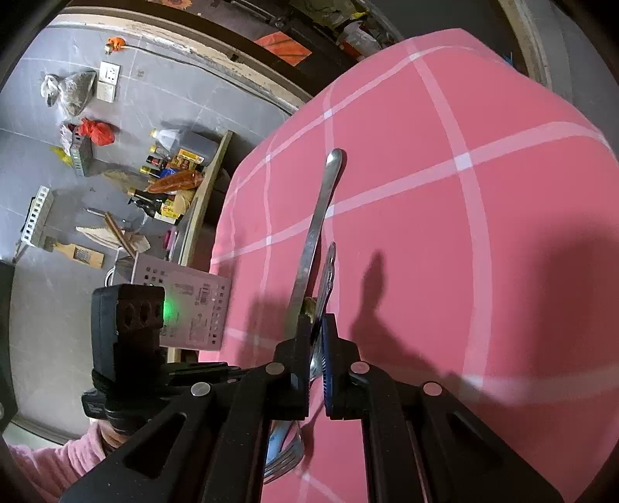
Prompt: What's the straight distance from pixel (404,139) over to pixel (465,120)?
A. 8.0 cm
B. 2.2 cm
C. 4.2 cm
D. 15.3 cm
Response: C.

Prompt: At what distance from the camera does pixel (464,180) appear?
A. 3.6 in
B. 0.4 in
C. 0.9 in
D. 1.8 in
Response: A.

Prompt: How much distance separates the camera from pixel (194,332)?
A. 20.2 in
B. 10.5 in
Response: B.

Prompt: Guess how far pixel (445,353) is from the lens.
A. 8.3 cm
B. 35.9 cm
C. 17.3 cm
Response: A.

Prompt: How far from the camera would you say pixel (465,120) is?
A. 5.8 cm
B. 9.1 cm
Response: B.

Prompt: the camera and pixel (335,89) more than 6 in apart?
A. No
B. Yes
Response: B.

